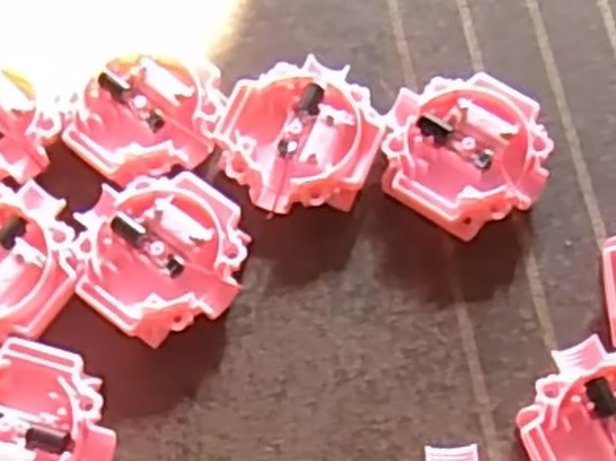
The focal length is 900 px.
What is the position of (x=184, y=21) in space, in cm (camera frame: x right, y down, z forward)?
(-4.5, -7.5, 33.2)

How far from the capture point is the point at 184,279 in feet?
0.92

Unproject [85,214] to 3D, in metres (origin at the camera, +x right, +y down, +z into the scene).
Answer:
(-0.072, -0.005, 0.291)

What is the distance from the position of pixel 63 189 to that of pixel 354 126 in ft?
0.32

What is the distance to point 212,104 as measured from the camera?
0.30 m

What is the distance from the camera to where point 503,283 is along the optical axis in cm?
28.6

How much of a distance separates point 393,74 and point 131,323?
12.8cm

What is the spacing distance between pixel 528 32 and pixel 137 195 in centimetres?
15.1

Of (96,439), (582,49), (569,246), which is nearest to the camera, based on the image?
(96,439)

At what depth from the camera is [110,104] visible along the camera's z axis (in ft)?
1.01

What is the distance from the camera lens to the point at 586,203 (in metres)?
0.30

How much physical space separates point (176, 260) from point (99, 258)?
24 millimetres

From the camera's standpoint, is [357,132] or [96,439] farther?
[357,132]

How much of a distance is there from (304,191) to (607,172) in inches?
4.01

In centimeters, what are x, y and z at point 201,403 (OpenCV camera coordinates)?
(-3.3, 5.3, 27.4)

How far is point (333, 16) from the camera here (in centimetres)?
33.5

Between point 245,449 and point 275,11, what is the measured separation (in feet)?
0.53

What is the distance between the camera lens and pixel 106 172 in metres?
0.30

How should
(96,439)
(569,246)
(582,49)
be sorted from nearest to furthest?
(96,439) < (569,246) < (582,49)

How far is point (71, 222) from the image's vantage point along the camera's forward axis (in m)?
0.29

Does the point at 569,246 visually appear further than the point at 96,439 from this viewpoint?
Yes

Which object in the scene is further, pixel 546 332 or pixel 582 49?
pixel 582 49

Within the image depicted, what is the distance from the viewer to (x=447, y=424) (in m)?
0.27
